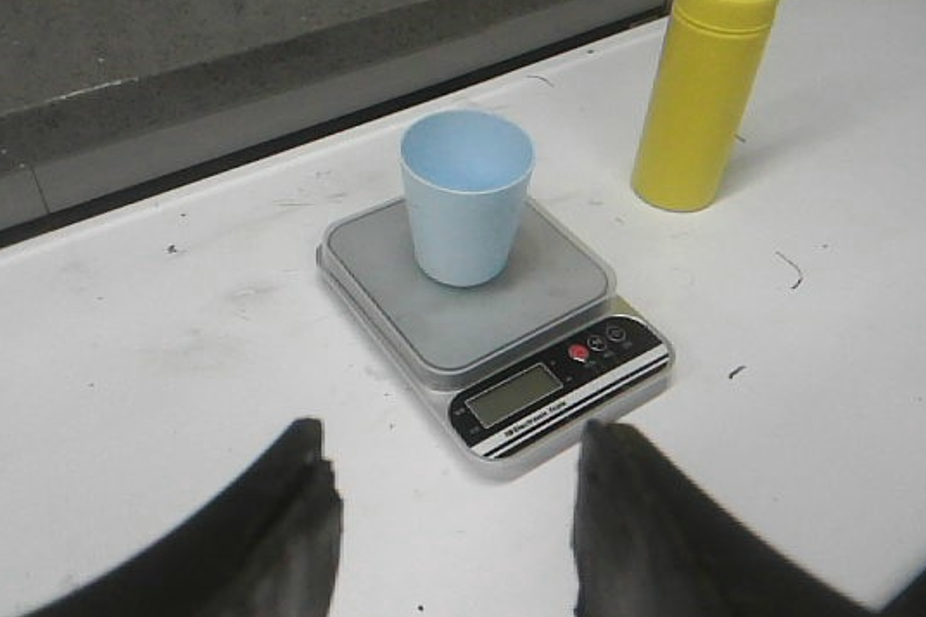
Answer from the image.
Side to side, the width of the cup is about 0.064 metres.
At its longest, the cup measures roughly 0.102 metres.
